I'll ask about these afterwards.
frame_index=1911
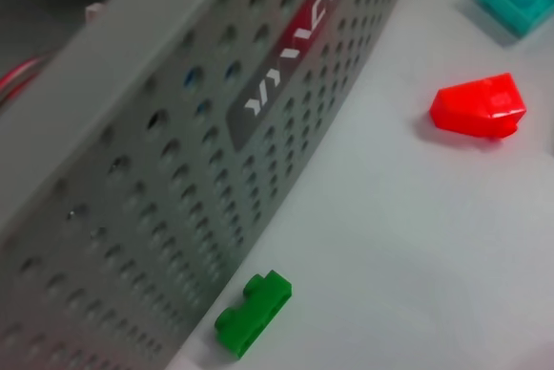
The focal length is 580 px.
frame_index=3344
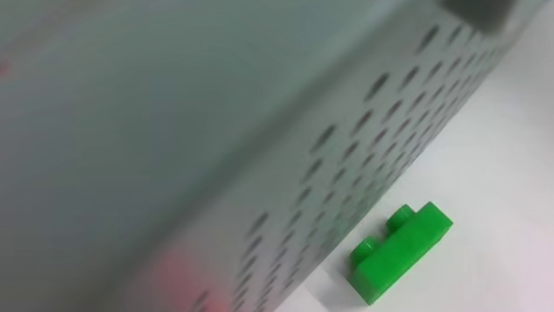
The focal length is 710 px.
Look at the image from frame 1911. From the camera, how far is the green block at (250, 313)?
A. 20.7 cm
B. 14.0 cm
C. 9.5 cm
A

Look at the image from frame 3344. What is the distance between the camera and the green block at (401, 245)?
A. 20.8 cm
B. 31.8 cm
A

